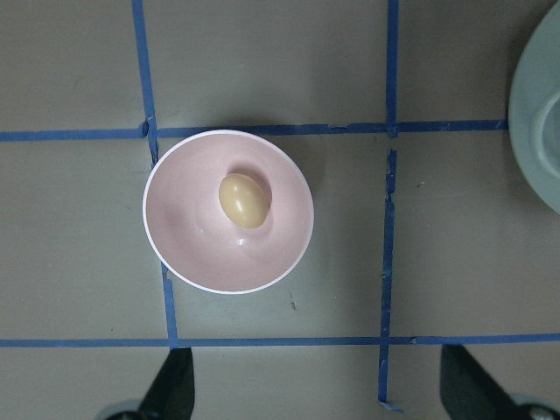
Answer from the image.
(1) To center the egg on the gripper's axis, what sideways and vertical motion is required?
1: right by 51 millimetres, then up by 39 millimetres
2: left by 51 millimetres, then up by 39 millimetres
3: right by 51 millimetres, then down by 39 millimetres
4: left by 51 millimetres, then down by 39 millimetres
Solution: 2
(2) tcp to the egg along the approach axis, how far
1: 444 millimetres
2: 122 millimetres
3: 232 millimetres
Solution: 3
